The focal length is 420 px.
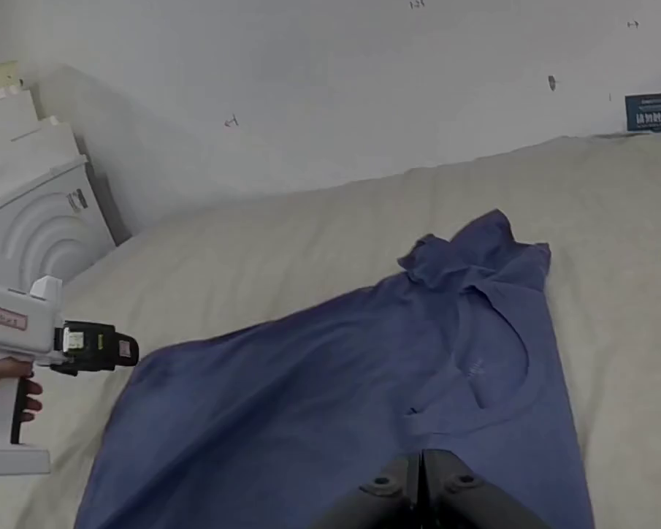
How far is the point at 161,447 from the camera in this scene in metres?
0.400

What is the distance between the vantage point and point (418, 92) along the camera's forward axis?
3.640 feet

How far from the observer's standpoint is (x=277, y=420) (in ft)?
1.295

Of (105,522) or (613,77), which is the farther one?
(613,77)

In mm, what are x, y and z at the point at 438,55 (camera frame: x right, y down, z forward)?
(278, -592, 1047)

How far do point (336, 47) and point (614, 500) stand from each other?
4.003 ft

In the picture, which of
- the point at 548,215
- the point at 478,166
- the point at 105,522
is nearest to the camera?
the point at 105,522

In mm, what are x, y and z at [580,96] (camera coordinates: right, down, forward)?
(690, -496, 976)

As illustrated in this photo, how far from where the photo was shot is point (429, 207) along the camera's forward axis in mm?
805

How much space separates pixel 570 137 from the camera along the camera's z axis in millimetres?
1006

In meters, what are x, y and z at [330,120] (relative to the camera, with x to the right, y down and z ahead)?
(-0.012, -0.432, 1.218)

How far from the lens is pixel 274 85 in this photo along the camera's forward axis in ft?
3.984

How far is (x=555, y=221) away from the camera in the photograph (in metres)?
0.583

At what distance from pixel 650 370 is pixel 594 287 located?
5.89 inches

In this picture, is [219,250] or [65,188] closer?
[219,250]

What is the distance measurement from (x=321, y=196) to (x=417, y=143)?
33.7 centimetres

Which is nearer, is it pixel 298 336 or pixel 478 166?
pixel 298 336

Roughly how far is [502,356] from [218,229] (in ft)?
2.887

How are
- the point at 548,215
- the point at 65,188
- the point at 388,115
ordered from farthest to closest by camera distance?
the point at 65,188
the point at 388,115
the point at 548,215

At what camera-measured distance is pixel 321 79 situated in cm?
116.8

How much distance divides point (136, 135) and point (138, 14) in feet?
1.432

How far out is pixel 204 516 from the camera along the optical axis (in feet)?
1.029

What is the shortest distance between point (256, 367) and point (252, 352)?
0.033 metres
